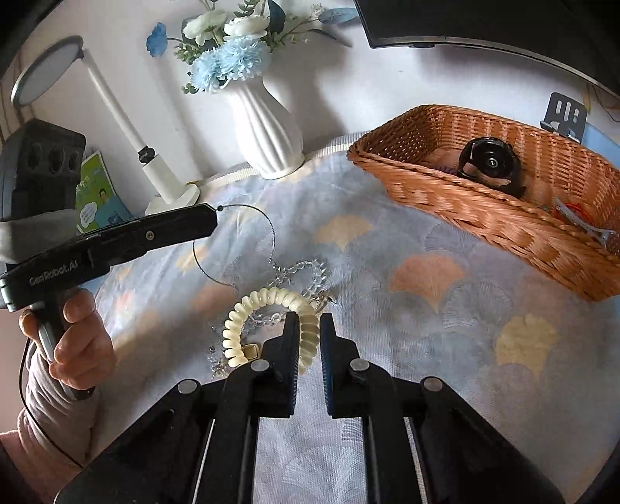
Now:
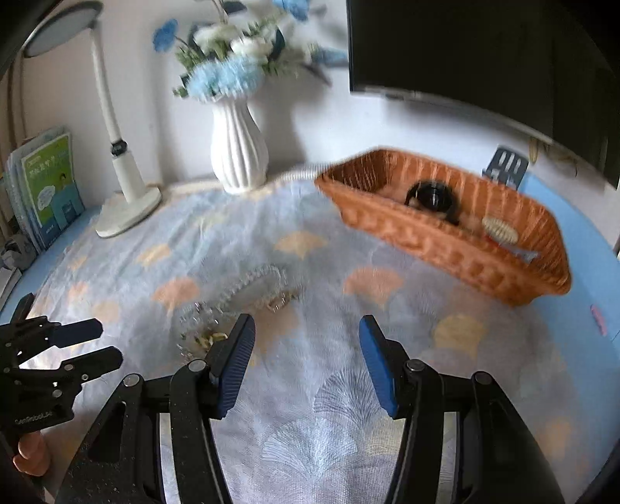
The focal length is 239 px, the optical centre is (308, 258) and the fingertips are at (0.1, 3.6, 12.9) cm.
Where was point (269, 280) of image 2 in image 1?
[305, 279]
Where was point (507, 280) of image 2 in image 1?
[582, 269]
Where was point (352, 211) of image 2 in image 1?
[397, 186]
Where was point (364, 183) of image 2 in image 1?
[411, 150]
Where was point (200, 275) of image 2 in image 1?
[235, 277]
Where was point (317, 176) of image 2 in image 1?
[351, 151]
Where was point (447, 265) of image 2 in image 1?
[514, 248]
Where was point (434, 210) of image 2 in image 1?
[493, 176]
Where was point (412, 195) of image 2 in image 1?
[466, 160]
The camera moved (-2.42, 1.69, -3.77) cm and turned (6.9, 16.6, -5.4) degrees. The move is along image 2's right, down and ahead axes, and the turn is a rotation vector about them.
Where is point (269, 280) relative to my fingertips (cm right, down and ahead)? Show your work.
In image 1: (305, 279)
Lens distortion: small
Corrected for the turn = (305, 279) rotated by (-6.9, -16.6, 5.4) degrees = (229, 307)
Disparity in x = 229 - 269 = -40 px
Pixels from centre = 229 - 308 = -79 px
Depth = (focal length * move right - pixels from centre * move ahead) / disparity = (239 * (-2.42) - (-79) * (-3.77)) / (-40) = (-578.38 - 297.83) / (-40) = -876.21 / (-40) = 21.9 cm
Right of the camera: about -3.7 cm
Down from the camera: about 2.1 cm
From the fingertips = (right, down, depth) - fingertips = (-3.7, 2.1, 21.9) - (0.1, 3.6, 12.9) = (-3.8, -1.5, 9.0) cm
Would closing now pinch that exact spot? no
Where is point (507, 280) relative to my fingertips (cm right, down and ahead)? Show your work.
In image 1: (582, 269)
Lens distortion: too large to triangulate
Depth by eye: about 15.2 cm
Right of the camera: about 17.1 cm
Down from the camera: about 2.0 cm
From the fingertips = (right, down, depth) - fingertips = (17.1, 2.0, 15.2) - (0.1, 3.6, 12.9) = (17.0, -1.6, 2.3) cm
Would closing now pinch that exact spot? no
